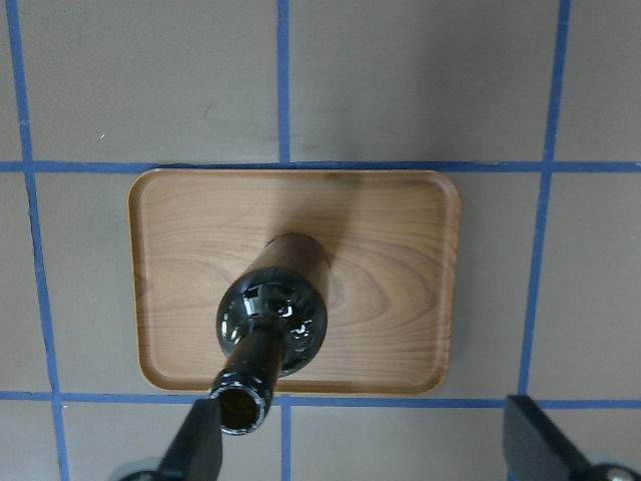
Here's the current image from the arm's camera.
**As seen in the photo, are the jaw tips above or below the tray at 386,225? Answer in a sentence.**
In the photo, the jaw tips are below the tray at 386,225.

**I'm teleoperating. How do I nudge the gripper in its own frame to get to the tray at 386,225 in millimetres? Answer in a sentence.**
Move 45 millimetres right, 41 millimetres up and 289 millimetres forward.

